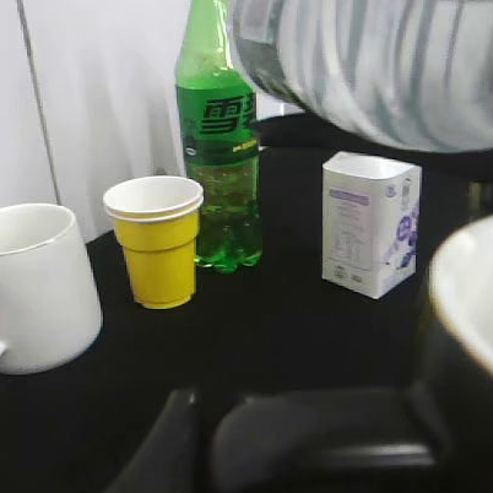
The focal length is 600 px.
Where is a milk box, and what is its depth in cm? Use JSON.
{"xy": [370, 193], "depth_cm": 40.6}
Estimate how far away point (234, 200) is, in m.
0.476
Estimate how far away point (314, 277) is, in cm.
47.4
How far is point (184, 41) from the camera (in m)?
0.451
